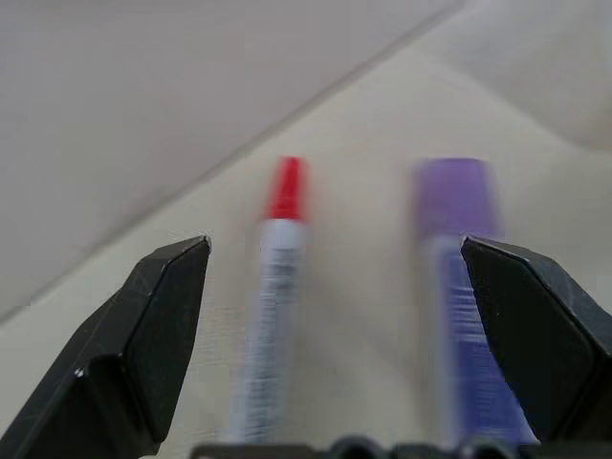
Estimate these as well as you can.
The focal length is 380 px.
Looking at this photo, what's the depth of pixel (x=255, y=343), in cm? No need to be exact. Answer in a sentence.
The z-distance from the camera to pixel (x=255, y=343) is 12 centimetres.
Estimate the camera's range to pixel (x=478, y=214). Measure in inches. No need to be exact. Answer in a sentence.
Measured from the camera, pixel (x=478, y=214) is 5 inches away.
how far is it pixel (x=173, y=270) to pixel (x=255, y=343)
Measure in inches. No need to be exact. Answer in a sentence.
Pixel (x=173, y=270) and pixel (x=255, y=343) are 2 inches apart.
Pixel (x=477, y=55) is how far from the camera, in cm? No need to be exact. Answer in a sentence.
From the viewpoint of this photo, pixel (x=477, y=55) is 19 centimetres away.
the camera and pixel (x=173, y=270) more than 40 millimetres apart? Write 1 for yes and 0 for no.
1
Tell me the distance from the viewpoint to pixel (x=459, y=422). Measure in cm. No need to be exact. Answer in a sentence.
Measured from the camera, pixel (x=459, y=422) is 10 centimetres away.
